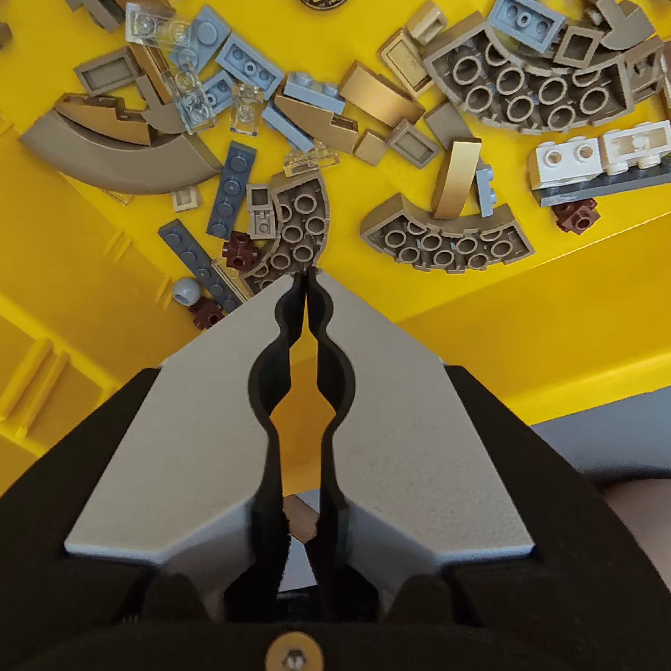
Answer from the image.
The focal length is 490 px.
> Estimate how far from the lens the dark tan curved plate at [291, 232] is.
From the lens, the dark tan curved plate at [291, 232] is about 155 mm away.
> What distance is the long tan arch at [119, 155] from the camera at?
The long tan arch at [119, 155] is at a depth of 131 mm.
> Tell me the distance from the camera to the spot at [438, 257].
From where the picture was taken, the spot at [438, 257] is about 162 mm away.
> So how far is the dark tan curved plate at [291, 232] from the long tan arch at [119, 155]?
The distance separating the dark tan curved plate at [291, 232] and the long tan arch at [119, 155] is roughly 54 mm.
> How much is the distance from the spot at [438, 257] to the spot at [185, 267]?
The straight-line distance between the spot at [438, 257] and the spot at [185, 267] is 87 mm.
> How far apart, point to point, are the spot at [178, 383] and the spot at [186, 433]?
Measured in 3D, the distance from the spot at [178, 383] to the spot at [186, 433] is 13 mm.
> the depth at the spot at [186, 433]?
The distance from the camera to the spot at [186, 433] is 81 mm.
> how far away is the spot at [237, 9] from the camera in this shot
The spot at [237, 9] has a depth from the camera of 116 mm.
